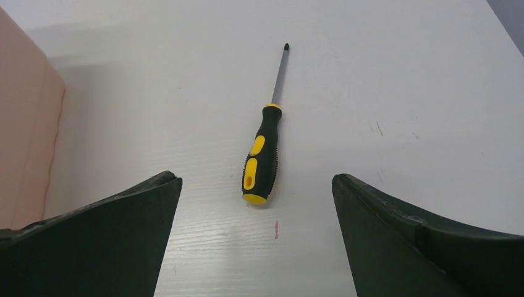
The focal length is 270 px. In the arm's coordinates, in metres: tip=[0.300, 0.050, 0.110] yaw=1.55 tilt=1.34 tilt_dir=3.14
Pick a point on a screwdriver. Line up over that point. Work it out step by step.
Screwdriver: at (261, 166)
Spot straight below the gripper: (265, 217)
Offset right in the image ≈ -0.002 m
Offset up in the image ≈ 0.038 m
Image right, in the arm's axes = (cos(yaw), sin(yaw)) = (cos(1.55), sin(1.55)) = (0.021, 1.000)
Image up, in the arm's axes = (-sin(yaw), cos(yaw)) = (-1.000, 0.021)
Move = offset right × image right + offset up × image up = -0.002 × (0.021, 1.000) + 0.038 × (-1.000, 0.021) = (-0.038, -0.001) m
Target = tip + move = (0.300, 0.050) + (-0.038, -0.001) = (0.262, 0.049) m
Distance to move = √((-0.038)² + (-0.001)²) = 0.038 m
Already lined up (within 0.02 m)? 0.038 ≥ 0.02, so no
